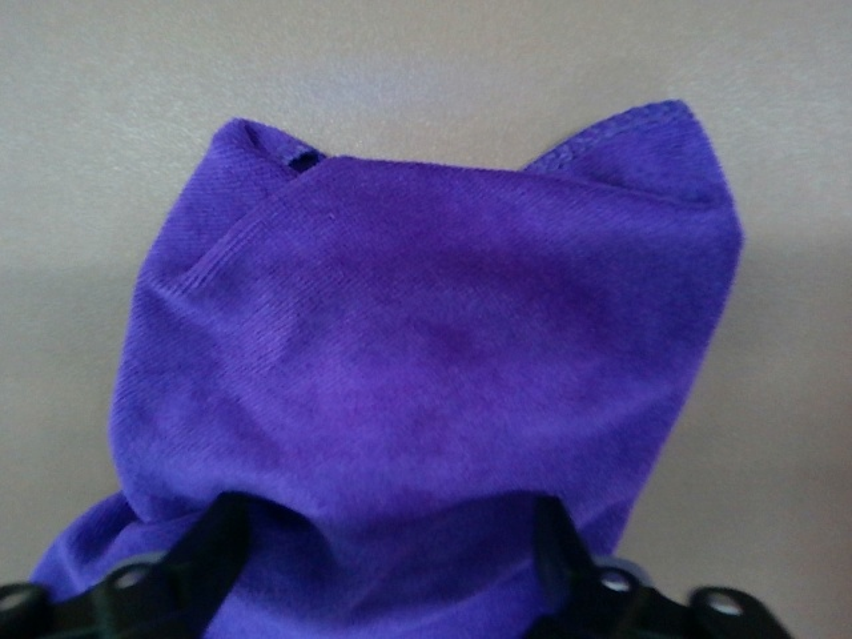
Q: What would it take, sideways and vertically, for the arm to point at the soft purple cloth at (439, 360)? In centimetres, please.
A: right 1.3 cm; up 5.3 cm
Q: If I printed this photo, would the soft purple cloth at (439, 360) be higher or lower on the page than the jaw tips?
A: higher
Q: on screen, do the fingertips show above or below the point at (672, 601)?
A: above
